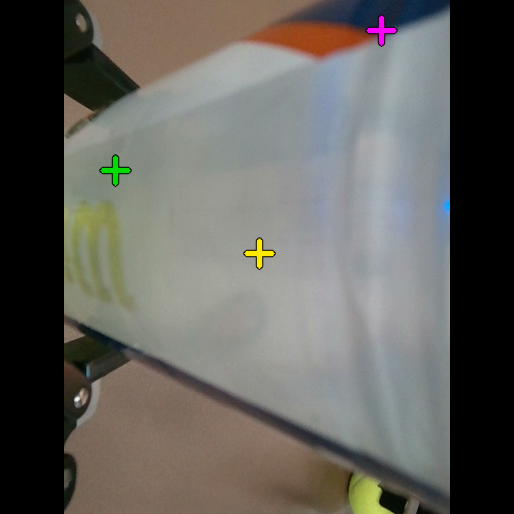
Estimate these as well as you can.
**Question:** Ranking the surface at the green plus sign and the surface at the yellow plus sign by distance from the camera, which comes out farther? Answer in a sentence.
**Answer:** The surface at the yellow plus sign is farther.

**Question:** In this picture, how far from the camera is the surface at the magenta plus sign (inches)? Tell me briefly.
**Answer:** Close to 4.4 in.

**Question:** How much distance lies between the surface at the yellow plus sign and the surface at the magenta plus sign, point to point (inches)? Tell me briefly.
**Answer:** Close to 3.3 in.

